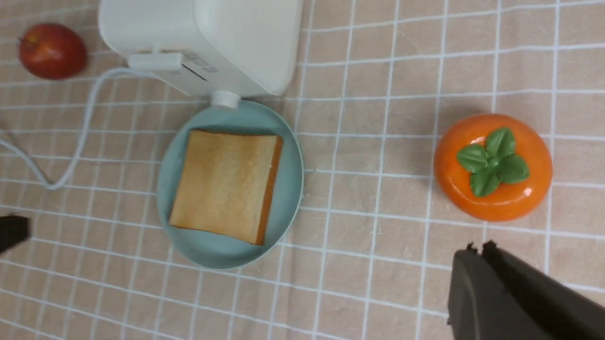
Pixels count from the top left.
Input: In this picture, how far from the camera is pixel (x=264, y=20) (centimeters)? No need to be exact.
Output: 39
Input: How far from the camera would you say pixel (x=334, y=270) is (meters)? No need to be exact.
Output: 0.43
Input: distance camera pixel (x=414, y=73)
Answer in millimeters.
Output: 428
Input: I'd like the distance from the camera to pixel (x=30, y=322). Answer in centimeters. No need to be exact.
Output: 60
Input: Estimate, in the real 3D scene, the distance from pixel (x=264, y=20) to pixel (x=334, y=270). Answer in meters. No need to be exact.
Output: 0.25
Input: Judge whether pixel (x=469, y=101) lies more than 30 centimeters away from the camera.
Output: yes
